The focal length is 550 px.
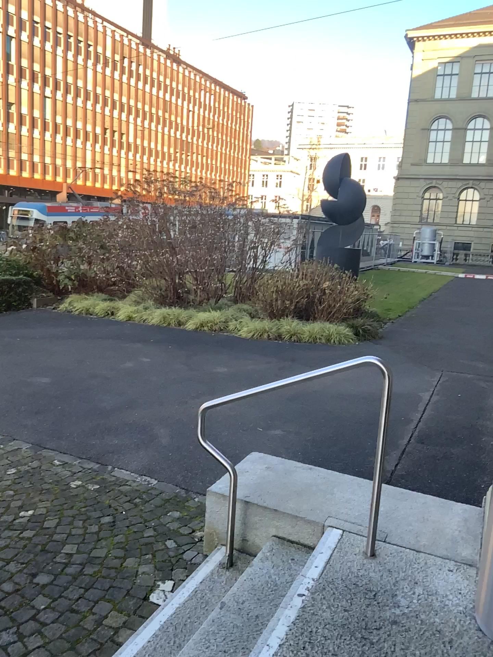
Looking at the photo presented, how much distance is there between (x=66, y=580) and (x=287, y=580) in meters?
1.24

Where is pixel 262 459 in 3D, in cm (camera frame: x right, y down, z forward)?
(11, 94, 370)

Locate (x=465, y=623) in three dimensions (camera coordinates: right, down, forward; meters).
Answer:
(0.90, 1.24, 2.23)

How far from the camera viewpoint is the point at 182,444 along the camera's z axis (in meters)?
4.89

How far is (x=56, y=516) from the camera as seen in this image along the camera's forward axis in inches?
142

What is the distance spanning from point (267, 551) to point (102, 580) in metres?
0.92

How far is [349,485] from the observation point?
11.2ft

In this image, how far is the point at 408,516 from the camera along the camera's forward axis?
3.08 metres

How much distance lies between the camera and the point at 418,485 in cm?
445

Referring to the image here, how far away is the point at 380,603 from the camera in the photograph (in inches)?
92.2

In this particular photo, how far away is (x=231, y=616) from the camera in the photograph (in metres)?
2.41

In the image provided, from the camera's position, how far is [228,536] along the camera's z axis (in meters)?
3.10

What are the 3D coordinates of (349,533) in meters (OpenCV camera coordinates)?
(0.54, 1.11, 2.86)

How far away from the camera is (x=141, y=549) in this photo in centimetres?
329
